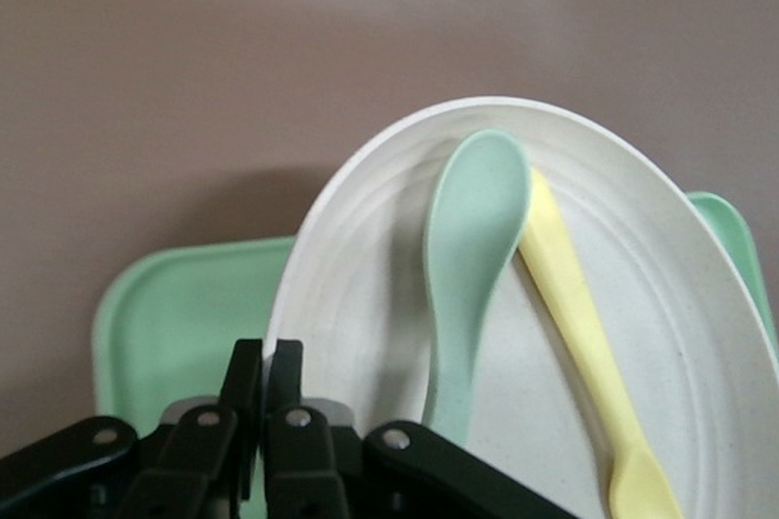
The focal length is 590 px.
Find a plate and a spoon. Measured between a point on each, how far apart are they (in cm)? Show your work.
Plate: pixel (683, 324), depth: about 22.7 cm
Spoon: pixel (480, 203), depth: about 20.2 cm
Gap across the image: about 10.0 cm
Depth gap = 22.7 - 20.2 = 2.5 cm
Total distance = sqrt(gap across the image^2 + depth gap^2) = sqrt(10.0^2 + 2.5^2) = 10.3 cm
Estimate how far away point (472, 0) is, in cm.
33.6
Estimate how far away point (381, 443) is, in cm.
11.1
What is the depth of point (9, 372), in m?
0.223
